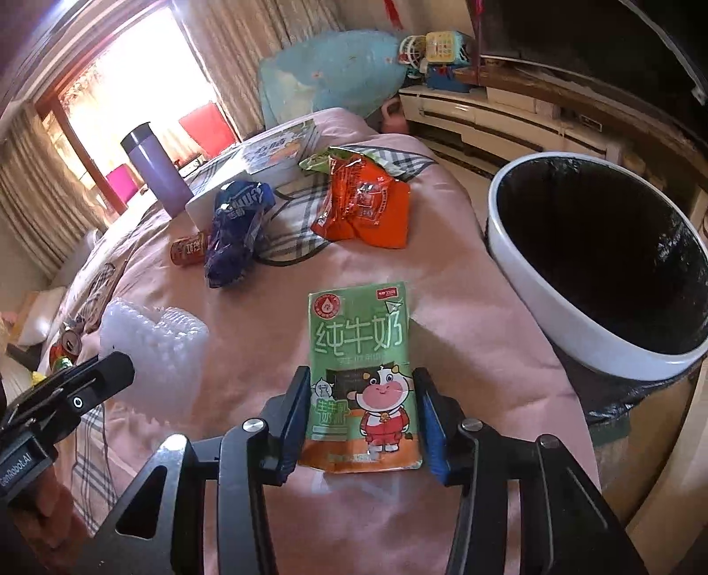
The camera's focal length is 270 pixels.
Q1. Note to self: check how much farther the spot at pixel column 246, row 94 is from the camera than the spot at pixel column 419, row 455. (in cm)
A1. 139.5

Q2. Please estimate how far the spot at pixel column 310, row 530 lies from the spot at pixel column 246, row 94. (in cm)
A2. 233.8

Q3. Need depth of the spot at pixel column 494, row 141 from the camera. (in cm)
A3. 85.6

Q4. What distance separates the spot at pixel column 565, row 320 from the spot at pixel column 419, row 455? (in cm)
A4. 8.5

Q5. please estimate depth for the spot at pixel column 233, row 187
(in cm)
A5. 21.5

